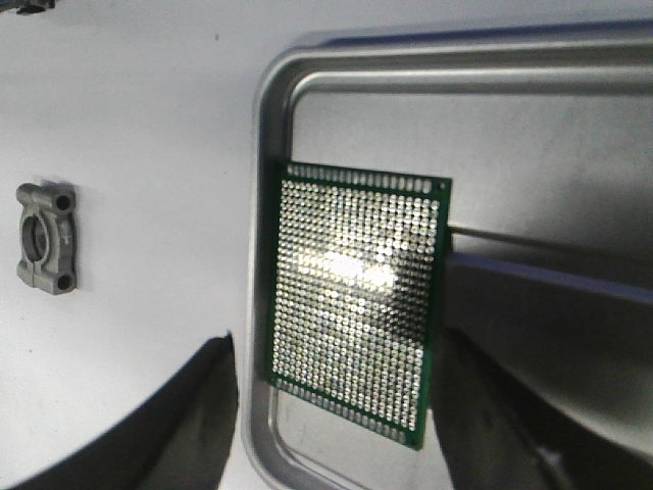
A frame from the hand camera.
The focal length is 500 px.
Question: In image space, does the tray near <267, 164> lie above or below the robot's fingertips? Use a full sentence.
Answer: In the photo, the tray near <267, 164> is above the robot's fingertips.

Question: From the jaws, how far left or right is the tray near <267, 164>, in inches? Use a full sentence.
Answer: The horizontal offset in the image from the tool tip to the tray near <267, 164> is 0.9in left.

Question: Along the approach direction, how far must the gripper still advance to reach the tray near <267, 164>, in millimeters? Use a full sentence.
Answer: Looking down the gripper's axis, the fingertips are behind the tray near <267, 164> by 63mm.

